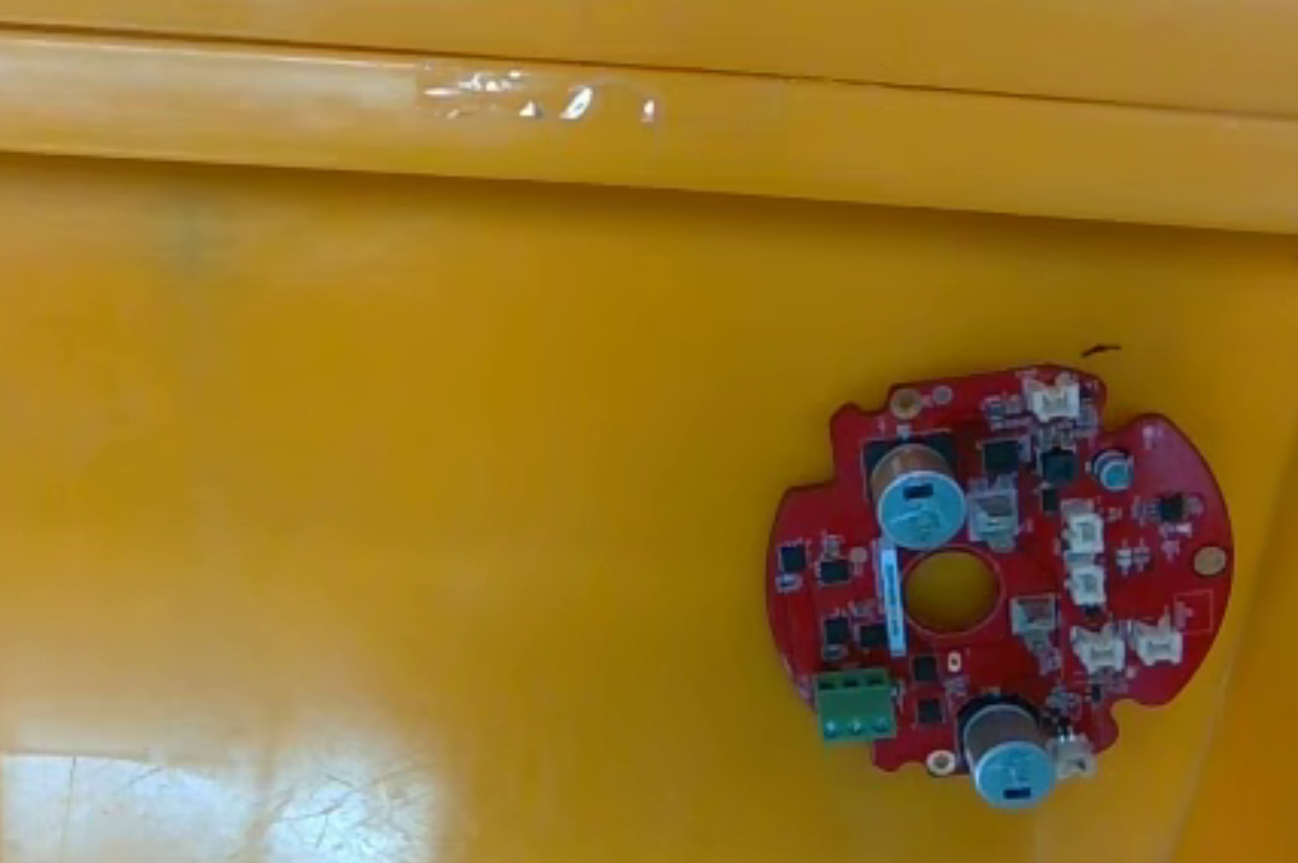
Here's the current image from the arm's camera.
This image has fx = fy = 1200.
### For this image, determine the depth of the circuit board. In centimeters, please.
23.2

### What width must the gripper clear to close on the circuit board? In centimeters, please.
9.0

